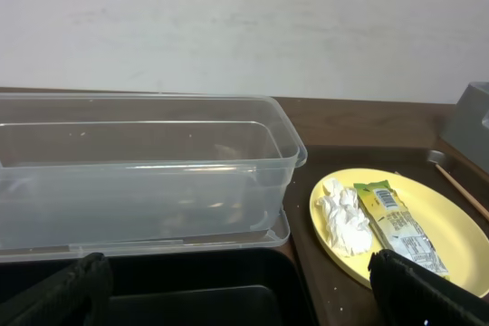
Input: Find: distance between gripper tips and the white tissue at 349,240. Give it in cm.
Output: 22.1 centimeters in a straight line.
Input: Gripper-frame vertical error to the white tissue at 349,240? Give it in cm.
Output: The gripper should go 11.9 centimeters down.
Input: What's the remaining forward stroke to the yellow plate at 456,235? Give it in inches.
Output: 7.1 inches along the approach axis.
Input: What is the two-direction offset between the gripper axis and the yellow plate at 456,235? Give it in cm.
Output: You'd move 23.9 centimeters right and 13.8 centimeters down.
